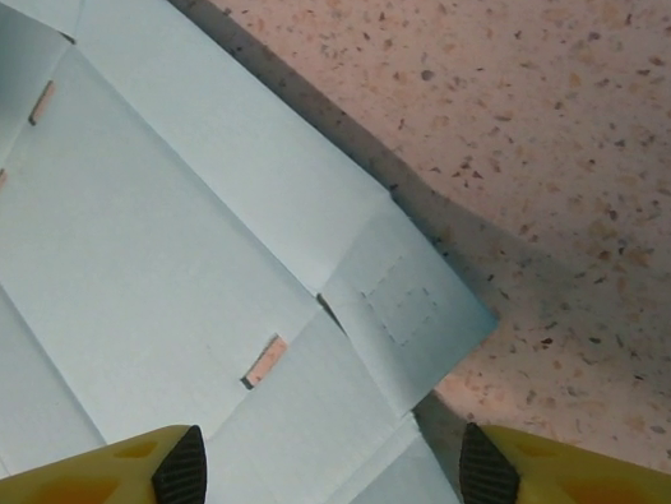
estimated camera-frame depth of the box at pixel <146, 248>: 177 mm
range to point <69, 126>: 196 mm
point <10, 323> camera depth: 207 mm
